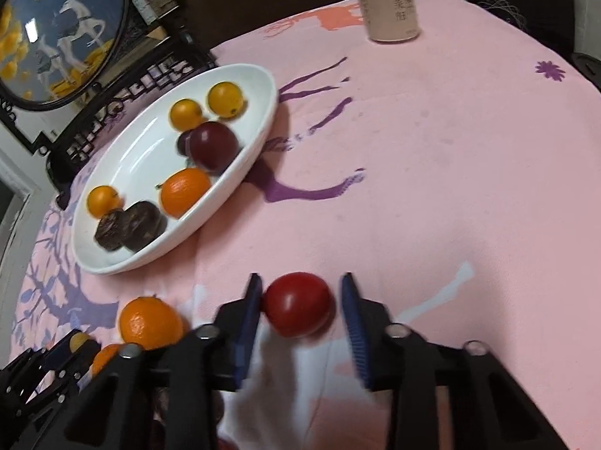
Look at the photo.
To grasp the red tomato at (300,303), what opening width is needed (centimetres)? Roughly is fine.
3 centimetres
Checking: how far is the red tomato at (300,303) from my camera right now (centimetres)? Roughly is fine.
11 centimetres
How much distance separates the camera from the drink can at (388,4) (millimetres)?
208 millimetres
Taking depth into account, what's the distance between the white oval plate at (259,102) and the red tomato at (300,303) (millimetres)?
182 millimetres
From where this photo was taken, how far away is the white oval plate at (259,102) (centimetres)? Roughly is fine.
22 centimetres
